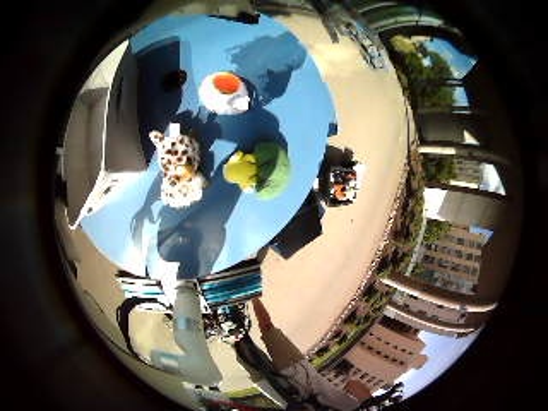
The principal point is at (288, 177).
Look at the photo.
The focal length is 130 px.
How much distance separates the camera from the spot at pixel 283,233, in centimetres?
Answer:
75.5cm
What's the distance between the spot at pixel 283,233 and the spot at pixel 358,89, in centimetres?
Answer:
288.3cm
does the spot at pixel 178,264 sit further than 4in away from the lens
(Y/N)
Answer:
Y
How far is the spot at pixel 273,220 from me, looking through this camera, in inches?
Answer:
15.3in
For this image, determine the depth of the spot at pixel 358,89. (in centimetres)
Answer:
190.6cm
